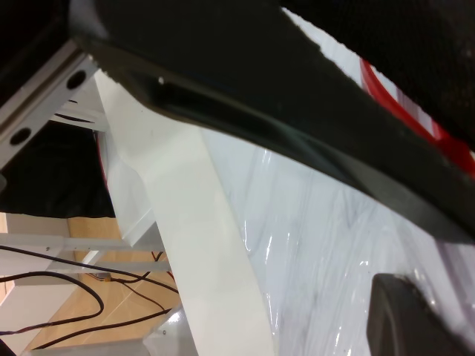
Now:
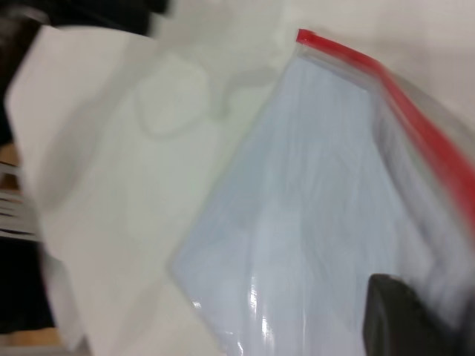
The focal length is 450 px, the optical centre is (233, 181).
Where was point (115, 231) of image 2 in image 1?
[205, 148]
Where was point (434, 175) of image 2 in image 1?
out of view
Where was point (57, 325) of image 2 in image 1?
[116, 216]
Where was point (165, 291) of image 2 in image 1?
[275, 239]
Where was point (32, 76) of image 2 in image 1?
out of view
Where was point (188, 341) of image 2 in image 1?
[309, 311]
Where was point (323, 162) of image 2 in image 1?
out of view
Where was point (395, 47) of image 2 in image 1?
out of view
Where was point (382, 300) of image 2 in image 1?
on the gripper
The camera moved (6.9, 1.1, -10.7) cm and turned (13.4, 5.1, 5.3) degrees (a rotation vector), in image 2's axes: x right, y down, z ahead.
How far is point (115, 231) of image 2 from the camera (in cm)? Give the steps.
Same point in image 1: (205, 148)
Lens distortion: small
Without the rotation = (205, 148) rotated by (-13.4, -5.1, -5.3) degrees = (166, 259)
Disparity in x = 166 - 115 = 51 px
Pixels from centre = 166 - 233 = -67 px
Depth = (focal length * move right - pixels from centre * move ahead) / disparity = (450 * 6.9 - (-67) * (-10.7)) / 51 = (3105 - 716.9) / 51 = 2388.1 / 51 = 46.8 cm
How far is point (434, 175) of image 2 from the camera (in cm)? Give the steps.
Same point in image 1: out of view, so can't triangulate
Depth by eye ≈ 25.4 cm
